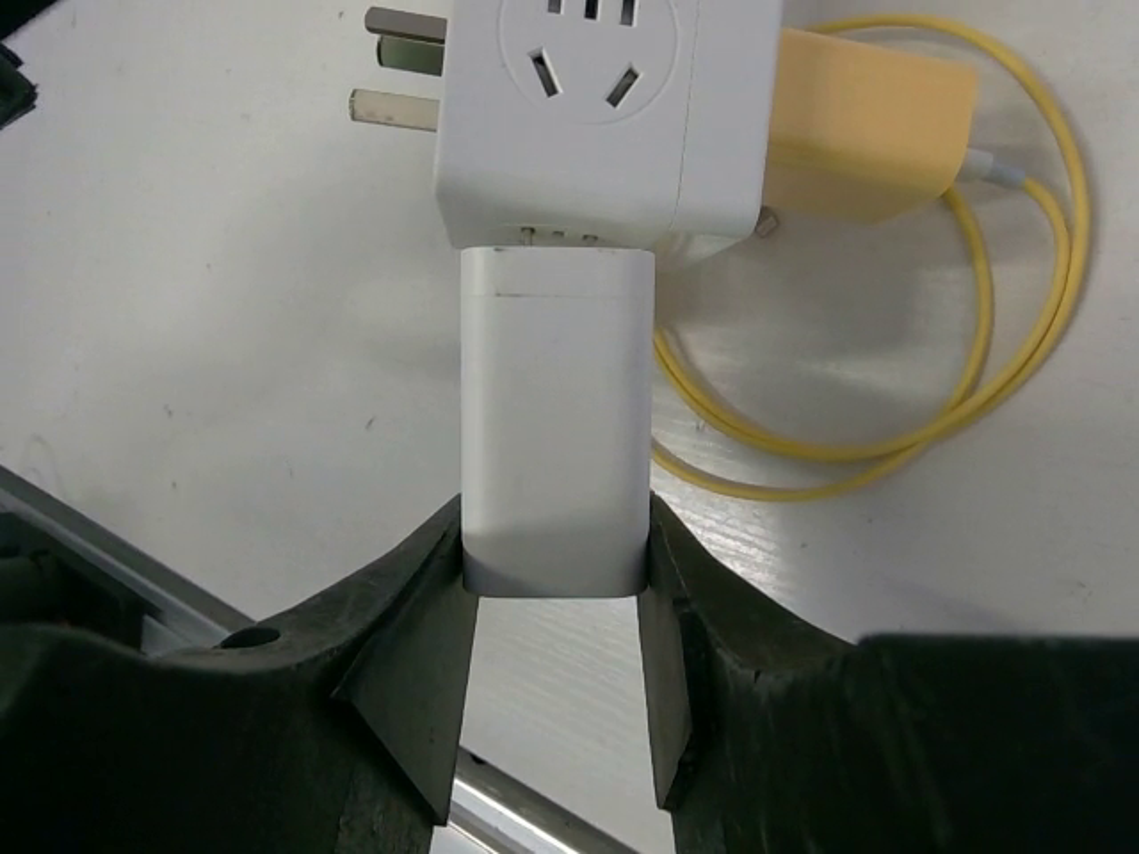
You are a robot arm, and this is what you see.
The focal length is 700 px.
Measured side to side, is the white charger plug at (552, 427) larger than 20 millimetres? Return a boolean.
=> True
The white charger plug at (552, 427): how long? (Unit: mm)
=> 56 millimetres.
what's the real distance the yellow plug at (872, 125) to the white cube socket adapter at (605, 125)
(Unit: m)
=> 0.060 metres.
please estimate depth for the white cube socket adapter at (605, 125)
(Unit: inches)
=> 4.5 inches.
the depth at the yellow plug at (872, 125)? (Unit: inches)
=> 5.4 inches.
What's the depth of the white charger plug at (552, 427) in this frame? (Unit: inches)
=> 4.4 inches.
